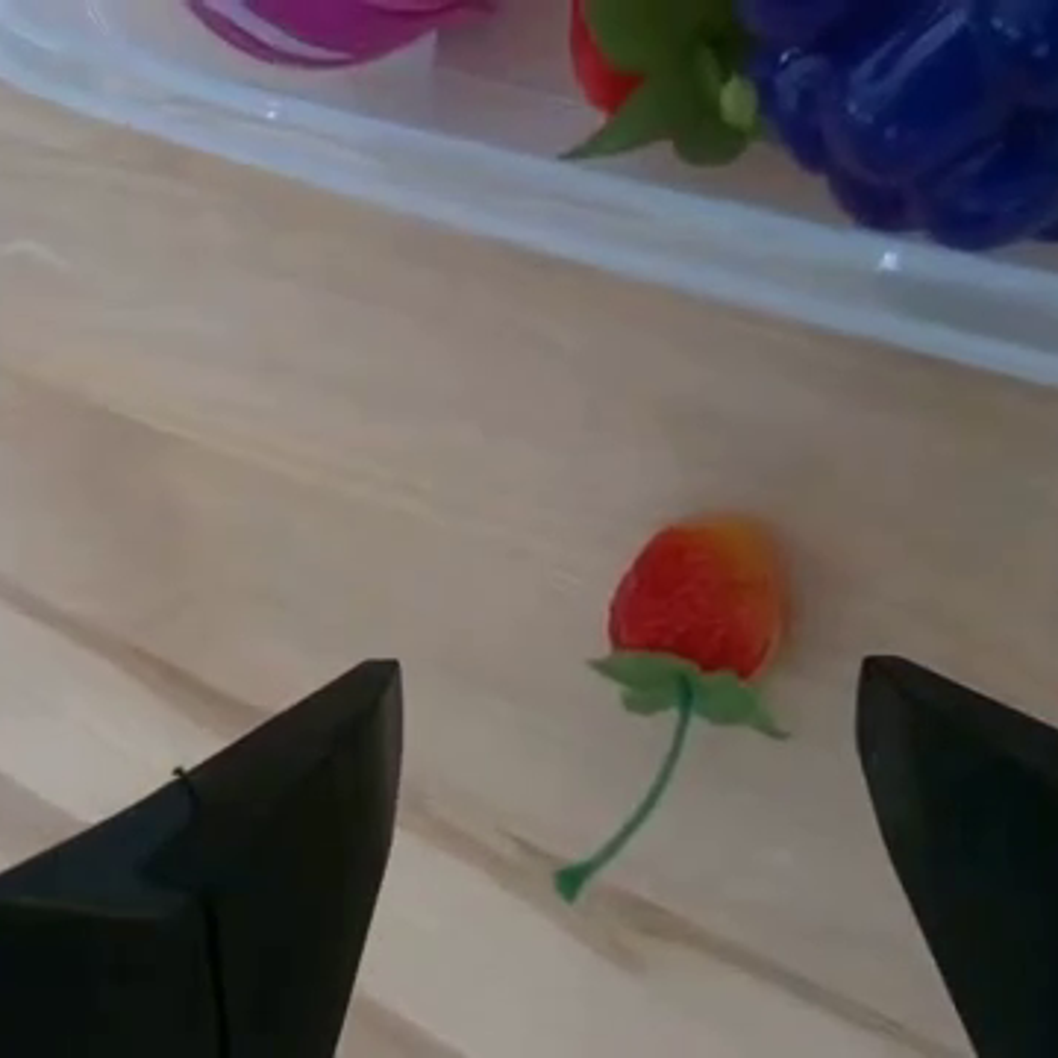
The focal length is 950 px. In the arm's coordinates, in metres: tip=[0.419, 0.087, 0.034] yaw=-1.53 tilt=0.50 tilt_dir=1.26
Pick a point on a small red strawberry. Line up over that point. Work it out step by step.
Small red strawberry: pixel (700, 598)
Spot straight below the gripper: (679, 651)
Offset right in the picture ≈ 0.002 m
Offset up in the picture ≈ 0.007 m
Picture right, in the arm's axes = (cos(yaw), sin(yaw)) = (cos(-1.53), sin(-1.53)) = (0.041, -0.999)
Picture up, in the arm's axes = (-sin(yaw), cos(yaw)) = (0.999, 0.041)
Move = offset right × picture right + offset up × picture up = 0.002 × (0.041, -0.999) + 0.007 × (0.999, 0.041) = (0.007, -0.002) m
Target = tip + move = (0.419, 0.087) + (0.007, -0.002) = (0.426, 0.085) m
Length of the move = √(0.007² + (-0.002)²) = 0.007 m
Lined up to begin with (within 0.02 m)? 0.007 < 0.02, so yes
